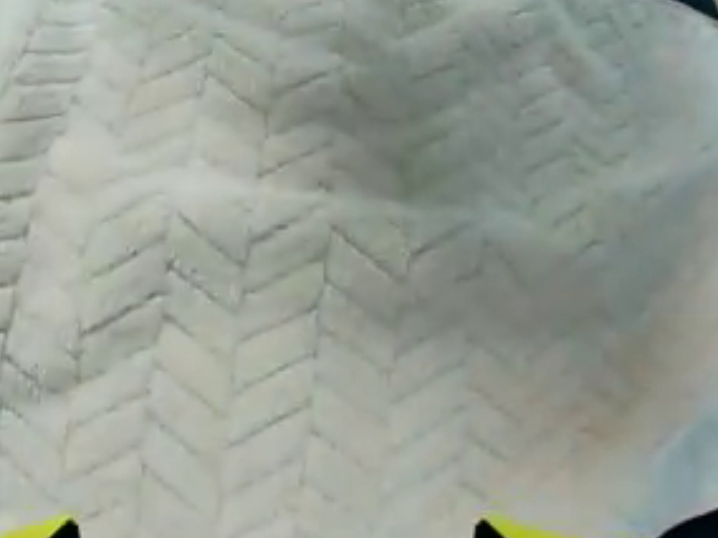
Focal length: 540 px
pixel (410, 476) / the towel at (249, 228) distance ... 0.10 meters
the towel at (249, 228) distance from lens ... 0.18 meters
pixel (6, 529) camera depth ... 0.13 meters
lens-to-pixel (410, 476) distance ... 0.17 meters
pixel (388, 483) range from camera ... 0.16 meters
distance from camera to pixel (307, 347) ... 0.17 meters
